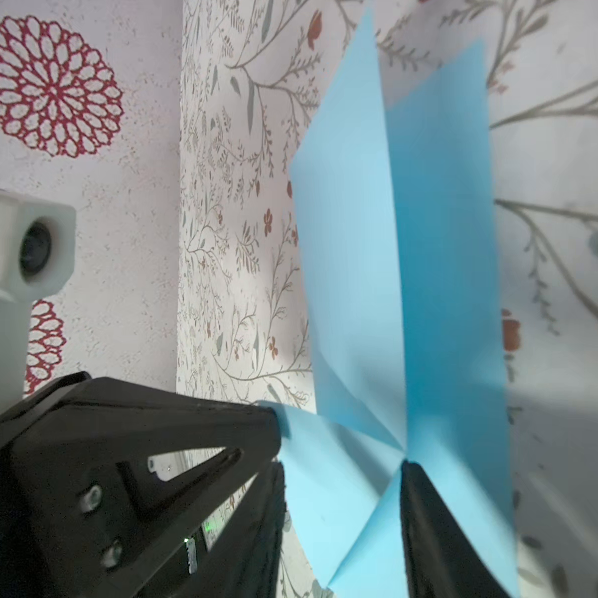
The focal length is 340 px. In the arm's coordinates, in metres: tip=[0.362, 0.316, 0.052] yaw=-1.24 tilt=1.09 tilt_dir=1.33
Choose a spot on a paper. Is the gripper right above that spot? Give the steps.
Paper: at (419, 416)
Going straight down, the gripper lands at: (424, 452)
Gap right in the picture ≈ -0.001 m
Gap up in the picture ≈ 0.011 m
Picture right, in the arm's axes = (cos(yaw), sin(yaw)) = (cos(-1.24), sin(-1.24)) = (0.325, -0.946)
Picture up, in the arm's axes = (-sin(yaw), cos(yaw)) = (0.946, 0.325)
Move = gap right · picture right + gap up · picture up = -0.001 · (0.325, -0.946) + 0.011 · (0.946, 0.325) = (0.010, 0.005) m
Goal = tip + move = (0.362, 0.316) + (0.010, 0.005) = (0.372, 0.321) m
Distance to move = √(0.010² + 0.005²) = 0.011 m
Lined up (within 0.02 m)? 0.011 < 0.02, so yes
